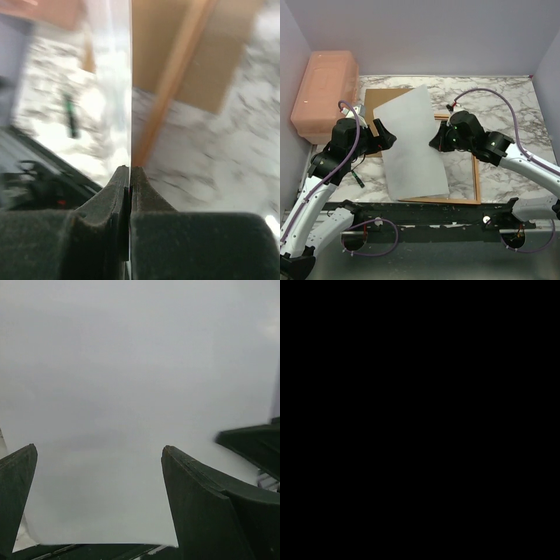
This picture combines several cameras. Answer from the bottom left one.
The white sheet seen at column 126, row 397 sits 0.098 m from the gripper's fingertips.
